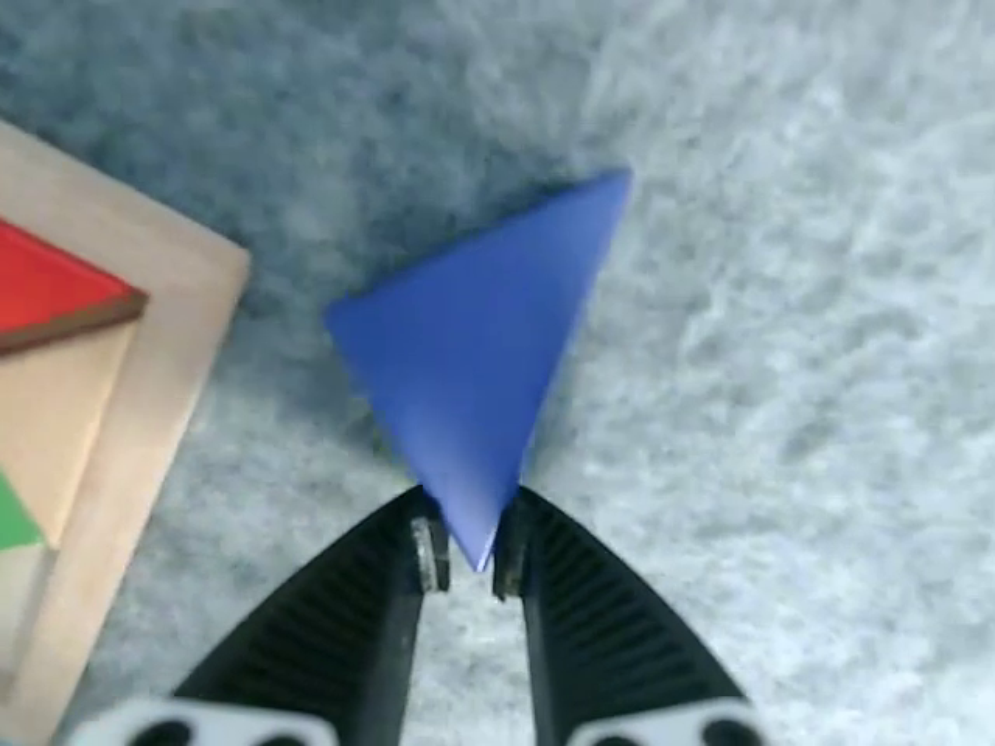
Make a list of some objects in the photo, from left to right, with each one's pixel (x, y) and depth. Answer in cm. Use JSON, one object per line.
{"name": "green triangle block", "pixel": [17, 529], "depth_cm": 11.8}
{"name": "red triangle block", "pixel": [47, 294], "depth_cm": 10.0}
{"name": "wooden puzzle tray", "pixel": [117, 308], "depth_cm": 10.2}

